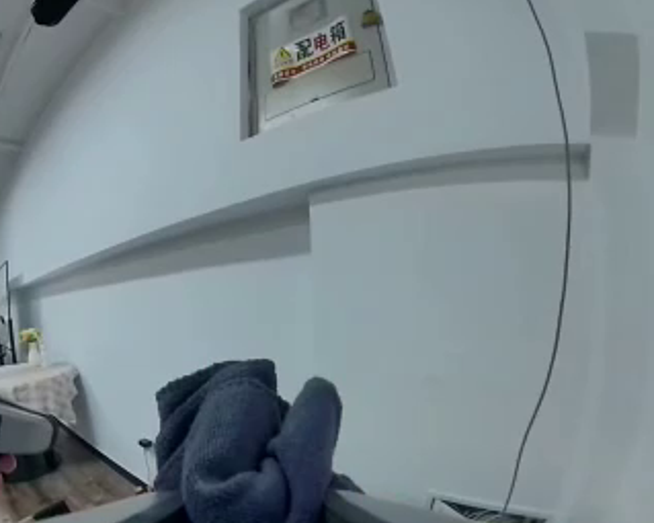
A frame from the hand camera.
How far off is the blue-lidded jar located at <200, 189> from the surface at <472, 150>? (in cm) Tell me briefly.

This photo doesn't show any blue-lidded jar.

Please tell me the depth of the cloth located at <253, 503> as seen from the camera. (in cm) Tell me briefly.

7.1 centimeters.

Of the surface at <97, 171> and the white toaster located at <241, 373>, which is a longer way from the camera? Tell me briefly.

I can't tell, because I don't see any white toaster.

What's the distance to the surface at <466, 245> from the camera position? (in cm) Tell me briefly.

Its depth is about 70.1 centimeters.

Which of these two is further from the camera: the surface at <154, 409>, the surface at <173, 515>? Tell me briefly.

The surface at <154, 409>, it's more distant.

